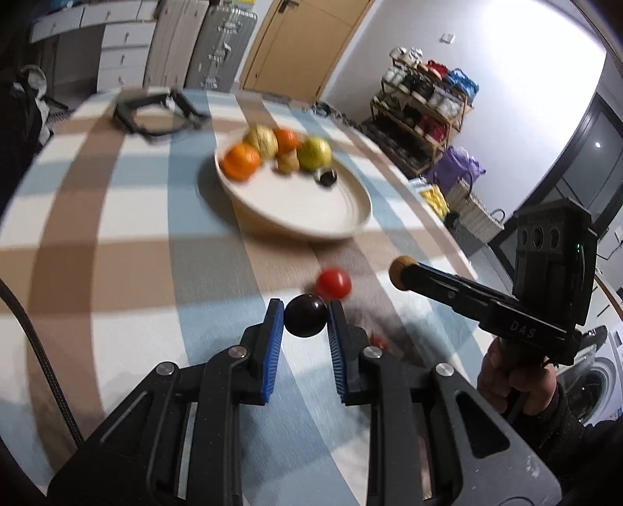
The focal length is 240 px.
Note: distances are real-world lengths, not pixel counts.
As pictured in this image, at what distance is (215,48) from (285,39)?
929 millimetres

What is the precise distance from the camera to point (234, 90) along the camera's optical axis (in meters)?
1.838

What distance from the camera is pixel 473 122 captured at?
1264mm

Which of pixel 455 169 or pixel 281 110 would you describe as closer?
pixel 281 110

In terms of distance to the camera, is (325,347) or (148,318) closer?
(148,318)

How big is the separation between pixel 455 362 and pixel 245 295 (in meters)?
0.249

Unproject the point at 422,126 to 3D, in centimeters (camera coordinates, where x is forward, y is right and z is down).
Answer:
(136.9, 80.9, -81.2)

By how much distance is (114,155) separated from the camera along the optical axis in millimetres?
202

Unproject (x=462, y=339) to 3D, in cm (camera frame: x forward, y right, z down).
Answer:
(24.9, 20.9, 12.7)

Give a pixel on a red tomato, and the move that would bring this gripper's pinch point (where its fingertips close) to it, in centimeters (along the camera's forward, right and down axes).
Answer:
(333, 284), offset (5.9, 2.3, -0.2)

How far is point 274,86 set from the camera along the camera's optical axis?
6.737ft

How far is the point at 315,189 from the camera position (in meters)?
0.310

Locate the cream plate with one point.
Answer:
(343,218)

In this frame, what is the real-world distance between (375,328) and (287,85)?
102.18 inches

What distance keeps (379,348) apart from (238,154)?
226 millimetres

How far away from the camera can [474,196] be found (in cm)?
96.4

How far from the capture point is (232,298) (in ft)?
0.560

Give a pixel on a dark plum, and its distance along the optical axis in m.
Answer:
[306,315], 0.119 m

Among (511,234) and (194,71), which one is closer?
(194,71)

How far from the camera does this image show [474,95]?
1.094m
